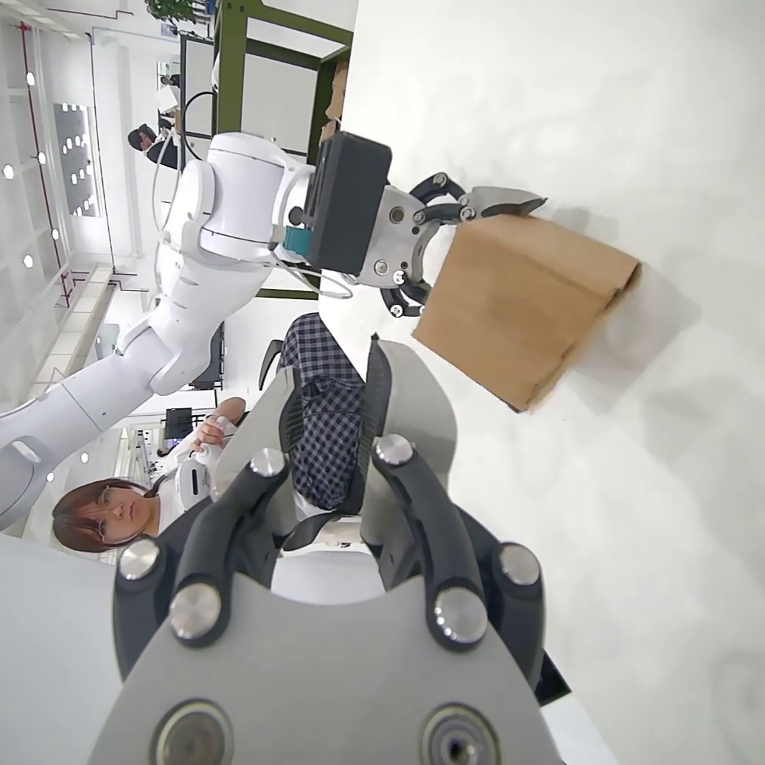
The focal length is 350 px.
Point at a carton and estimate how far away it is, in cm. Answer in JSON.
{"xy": [531, 298], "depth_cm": 16.5}
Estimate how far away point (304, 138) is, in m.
1.08
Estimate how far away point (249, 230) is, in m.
0.30
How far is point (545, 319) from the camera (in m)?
0.16
